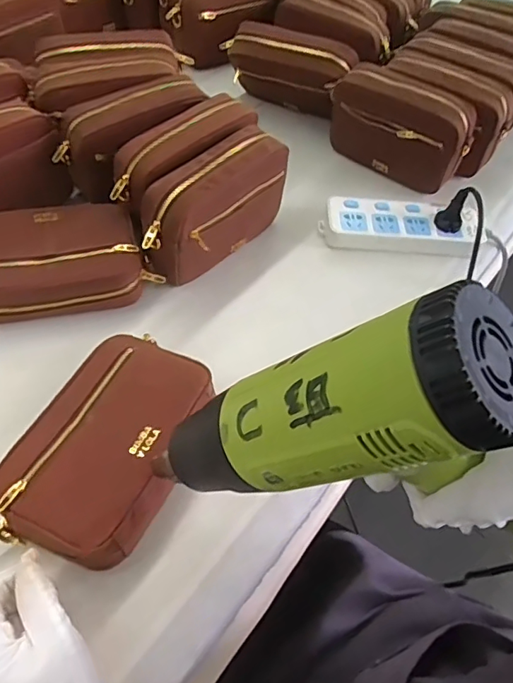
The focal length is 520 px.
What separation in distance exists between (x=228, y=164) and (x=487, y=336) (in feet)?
1.308

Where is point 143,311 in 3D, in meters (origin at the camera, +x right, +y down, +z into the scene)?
(-0.129, -0.034, 0.587)

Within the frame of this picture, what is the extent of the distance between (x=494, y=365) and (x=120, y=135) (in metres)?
0.516

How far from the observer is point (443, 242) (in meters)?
0.612

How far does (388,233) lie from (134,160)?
0.309 meters

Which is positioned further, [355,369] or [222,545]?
[222,545]

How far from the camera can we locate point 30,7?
2.496ft

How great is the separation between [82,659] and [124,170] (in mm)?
455

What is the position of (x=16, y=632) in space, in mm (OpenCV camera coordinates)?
(-157, 191, 338)

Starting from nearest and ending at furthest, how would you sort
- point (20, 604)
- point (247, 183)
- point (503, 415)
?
point (503, 415), point (20, 604), point (247, 183)

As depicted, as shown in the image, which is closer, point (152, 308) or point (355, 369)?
point (355, 369)

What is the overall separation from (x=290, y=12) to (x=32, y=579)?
802 millimetres

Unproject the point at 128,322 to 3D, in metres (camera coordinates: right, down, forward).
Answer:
(-0.144, -0.021, 0.581)

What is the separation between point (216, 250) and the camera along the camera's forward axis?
58.7 centimetres

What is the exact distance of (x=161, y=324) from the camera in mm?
589

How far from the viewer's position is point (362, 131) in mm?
700

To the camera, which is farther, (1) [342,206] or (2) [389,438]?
(1) [342,206]

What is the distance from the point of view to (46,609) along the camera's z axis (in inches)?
13.47

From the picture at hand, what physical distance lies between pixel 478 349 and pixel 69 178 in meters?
0.588

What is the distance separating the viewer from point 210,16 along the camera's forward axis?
2.620 ft

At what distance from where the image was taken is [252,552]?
432 mm

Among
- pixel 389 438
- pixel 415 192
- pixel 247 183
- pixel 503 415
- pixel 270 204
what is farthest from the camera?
pixel 415 192

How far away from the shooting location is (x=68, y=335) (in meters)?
0.577
